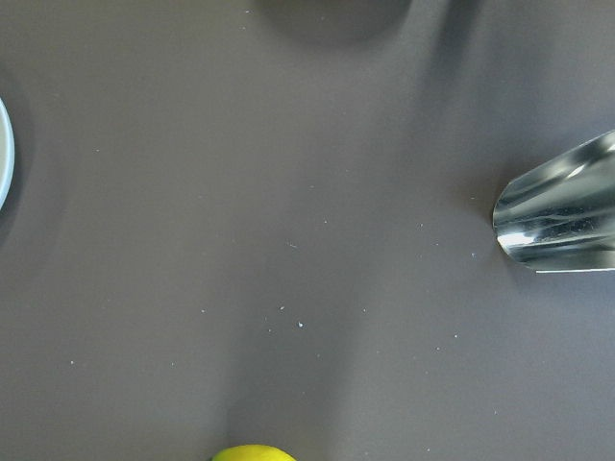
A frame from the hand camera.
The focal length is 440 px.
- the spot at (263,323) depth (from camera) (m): 0.35
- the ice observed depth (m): No ice visible
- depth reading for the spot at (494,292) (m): 0.34
